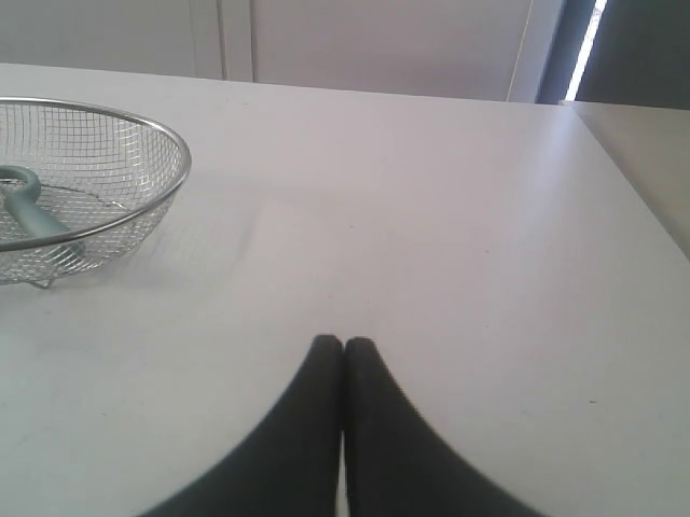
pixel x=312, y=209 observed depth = 0.465 m
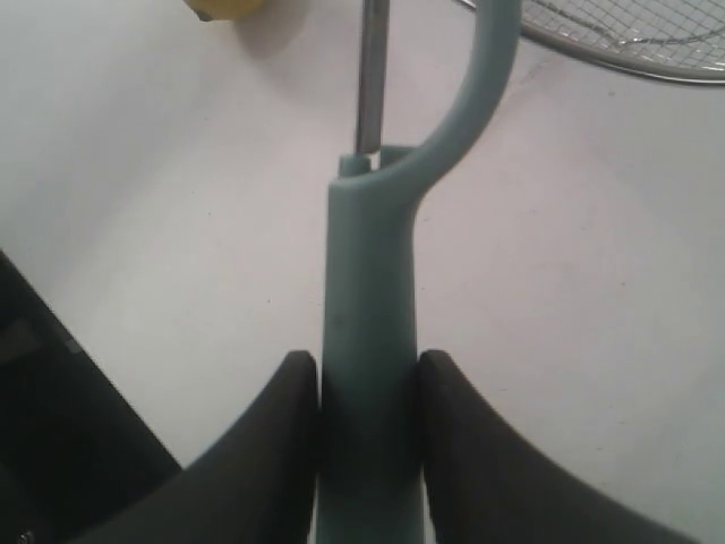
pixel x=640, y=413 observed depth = 0.264 m
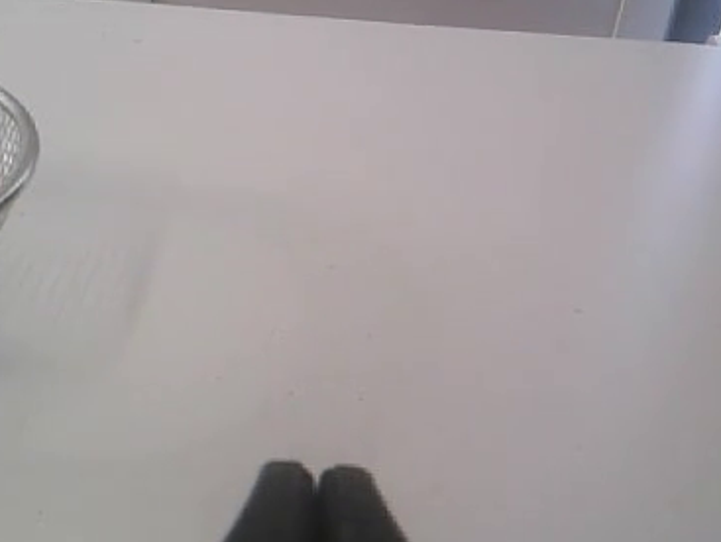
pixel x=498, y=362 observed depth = 0.394 m
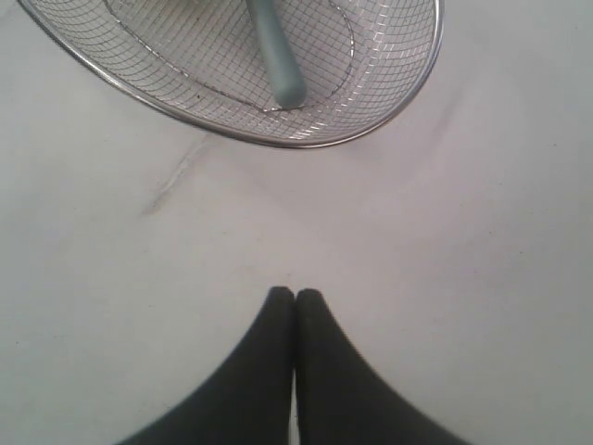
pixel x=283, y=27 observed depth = 0.354 m
